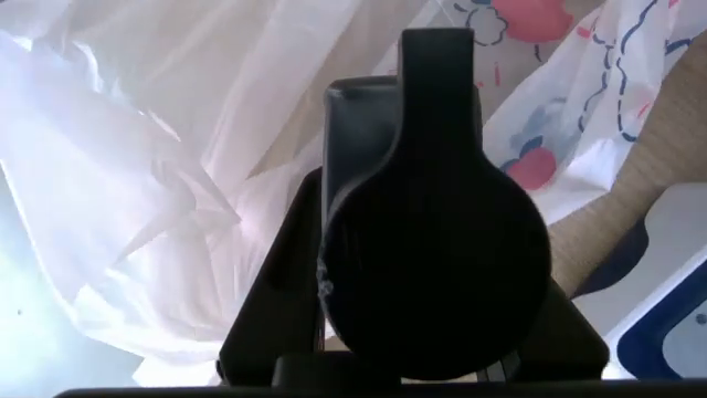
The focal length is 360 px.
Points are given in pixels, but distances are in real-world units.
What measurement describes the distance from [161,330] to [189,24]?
0.148 meters

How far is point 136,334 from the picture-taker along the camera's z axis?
136 mm

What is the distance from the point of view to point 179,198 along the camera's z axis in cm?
16.2

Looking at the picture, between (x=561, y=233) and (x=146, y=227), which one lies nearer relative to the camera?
(x=146, y=227)

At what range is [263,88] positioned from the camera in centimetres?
20.3

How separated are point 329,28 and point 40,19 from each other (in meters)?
0.129

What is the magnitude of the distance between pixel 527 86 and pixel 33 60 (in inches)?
8.70

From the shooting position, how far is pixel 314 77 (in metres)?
0.211

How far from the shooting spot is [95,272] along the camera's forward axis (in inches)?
5.25

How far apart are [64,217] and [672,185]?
28.7 cm

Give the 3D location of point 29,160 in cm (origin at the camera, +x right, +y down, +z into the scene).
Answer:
(-12.5, -1.4, 13.8)

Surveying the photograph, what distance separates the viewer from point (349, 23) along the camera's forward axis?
20.6 cm

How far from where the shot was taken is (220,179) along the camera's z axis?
0.193 m

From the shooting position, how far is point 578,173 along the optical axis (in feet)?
0.539

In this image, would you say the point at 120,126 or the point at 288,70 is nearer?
the point at 120,126

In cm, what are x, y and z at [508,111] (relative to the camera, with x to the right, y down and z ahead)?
(8.2, -4.6, 19.0)

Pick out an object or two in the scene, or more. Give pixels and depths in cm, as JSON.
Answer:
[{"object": "scanner", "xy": [668, 293], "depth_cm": 14.0}]
